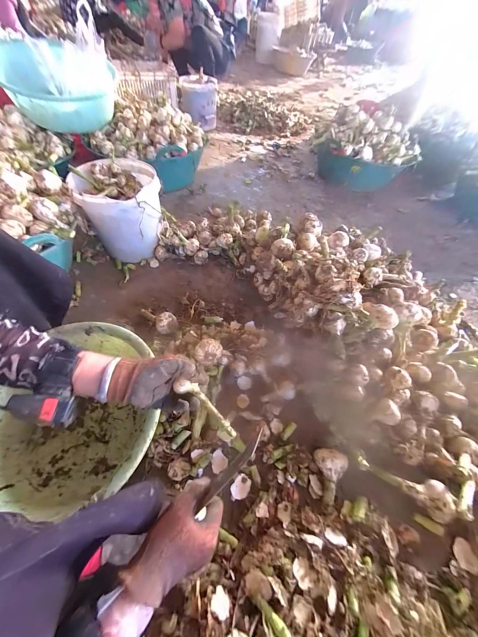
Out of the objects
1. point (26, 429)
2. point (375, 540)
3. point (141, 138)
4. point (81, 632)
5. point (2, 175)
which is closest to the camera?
point (81, 632)

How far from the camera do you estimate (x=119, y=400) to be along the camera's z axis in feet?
1.052

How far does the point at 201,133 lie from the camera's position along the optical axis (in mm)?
1070

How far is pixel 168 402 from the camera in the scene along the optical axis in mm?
346

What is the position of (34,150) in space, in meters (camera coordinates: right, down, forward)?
(-0.717, -0.587, 0.811)

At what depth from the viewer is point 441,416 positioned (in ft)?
1.674

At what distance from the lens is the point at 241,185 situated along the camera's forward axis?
1212 mm

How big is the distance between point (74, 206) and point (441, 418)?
3.552 feet

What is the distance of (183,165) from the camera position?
39.39 inches

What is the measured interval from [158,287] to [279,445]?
57.5cm

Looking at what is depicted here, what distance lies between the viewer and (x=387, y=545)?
0.393m

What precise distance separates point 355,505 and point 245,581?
0.762 feet

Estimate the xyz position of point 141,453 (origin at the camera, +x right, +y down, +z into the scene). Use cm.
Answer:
(-15.7, 21.7, 37.4)

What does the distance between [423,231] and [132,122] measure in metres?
1.306

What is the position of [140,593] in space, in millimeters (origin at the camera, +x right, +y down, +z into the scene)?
(-100, 280, 236)

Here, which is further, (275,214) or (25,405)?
(275,214)

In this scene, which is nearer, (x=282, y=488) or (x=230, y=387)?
(x=282, y=488)

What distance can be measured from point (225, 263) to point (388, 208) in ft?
2.768

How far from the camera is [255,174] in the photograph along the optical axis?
129.2 cm

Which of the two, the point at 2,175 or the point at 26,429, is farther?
the point at 2,175

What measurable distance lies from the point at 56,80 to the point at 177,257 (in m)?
0.692

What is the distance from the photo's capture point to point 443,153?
1225 mm

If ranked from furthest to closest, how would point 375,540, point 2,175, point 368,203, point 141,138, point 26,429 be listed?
point 368,203 > point 141,138 > point 2,175 > point 26,429 > point 375,540
